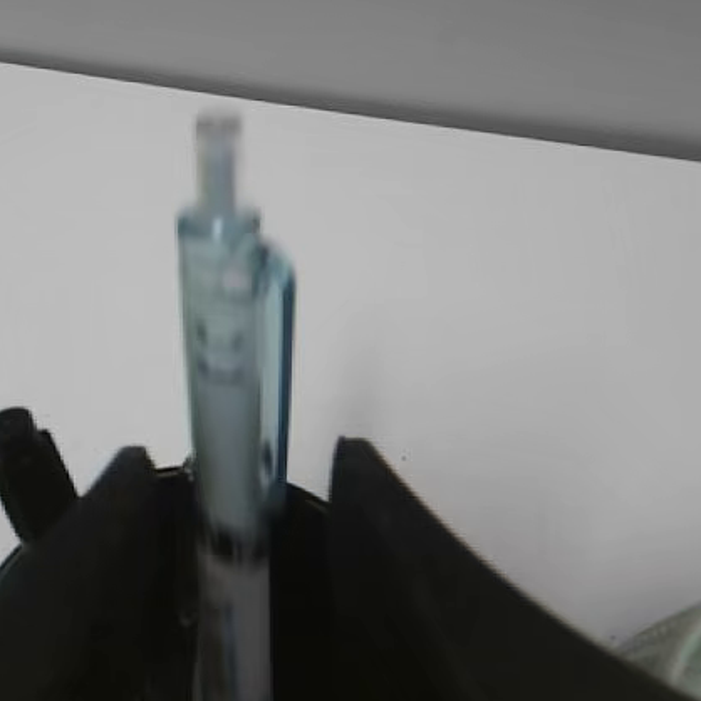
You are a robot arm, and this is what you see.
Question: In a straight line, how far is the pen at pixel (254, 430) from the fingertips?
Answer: about 2.1 cm

